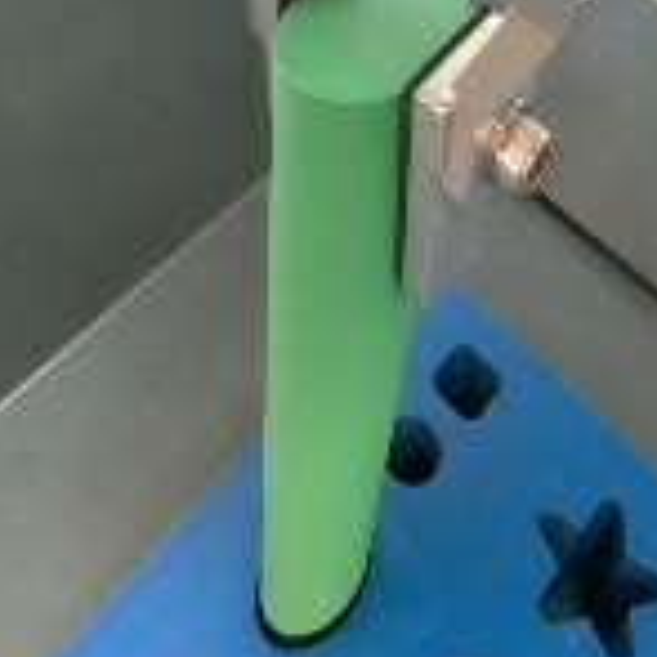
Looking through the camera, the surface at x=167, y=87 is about 34.2 centimeters away.
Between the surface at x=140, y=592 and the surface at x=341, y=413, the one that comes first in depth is the surface at x=341, y=413.
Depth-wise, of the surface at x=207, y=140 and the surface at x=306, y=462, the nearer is the surface at x=306, y=462.
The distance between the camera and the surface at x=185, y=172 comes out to 36.5 centimeters.
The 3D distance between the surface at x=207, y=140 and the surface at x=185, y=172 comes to 1.7 centimeters.
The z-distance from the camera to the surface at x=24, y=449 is 32.4 centimeters.
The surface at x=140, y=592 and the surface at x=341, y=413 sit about 12.3 centimeters from each other.
